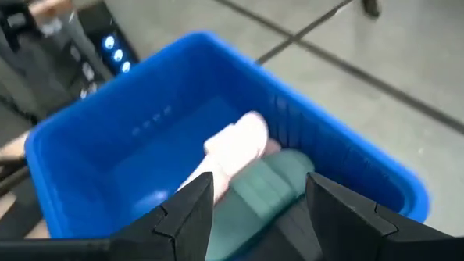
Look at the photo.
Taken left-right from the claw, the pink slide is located 1.5 cm left.
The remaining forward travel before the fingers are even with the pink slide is 36.2 cm.
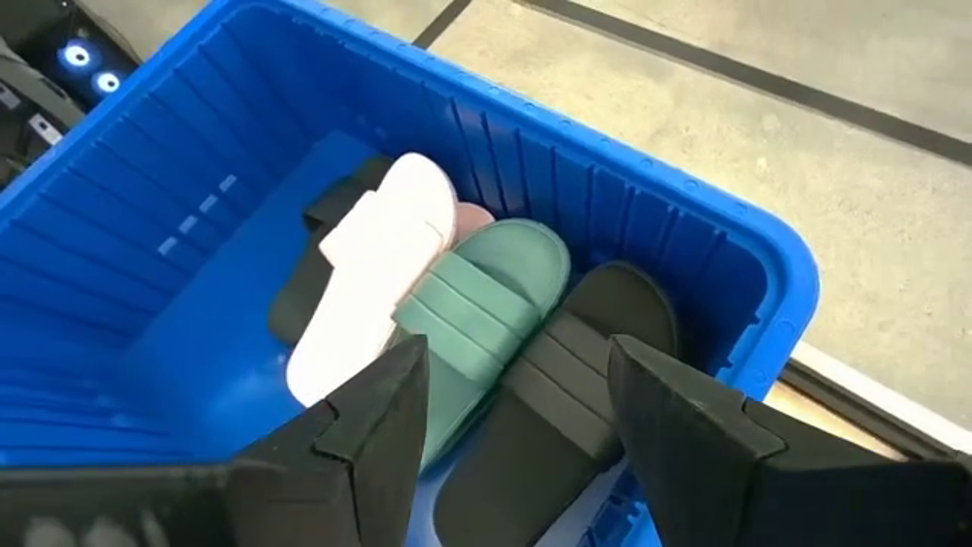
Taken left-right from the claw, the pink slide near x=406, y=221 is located 7.9 cm left.
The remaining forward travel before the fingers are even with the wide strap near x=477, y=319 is 23.9 cm.
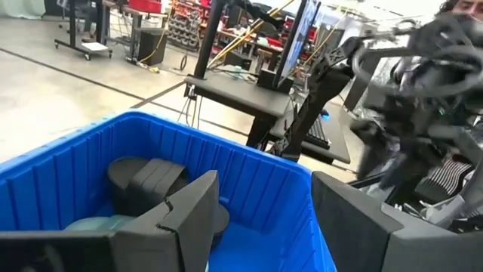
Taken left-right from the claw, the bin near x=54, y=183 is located 29.5 cm left.
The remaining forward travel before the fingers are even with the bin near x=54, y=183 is 22.0 cm.
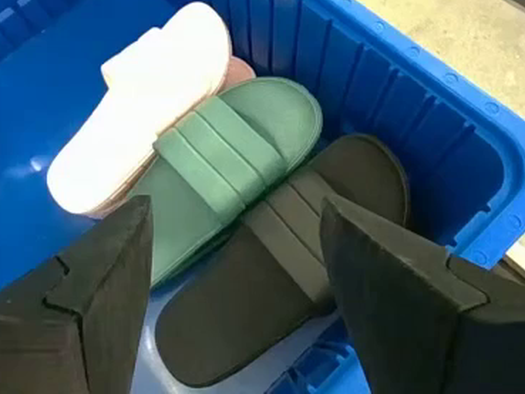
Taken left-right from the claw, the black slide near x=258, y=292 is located 3.2 cm right.
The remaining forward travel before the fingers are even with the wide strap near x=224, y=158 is 25.9 cm.
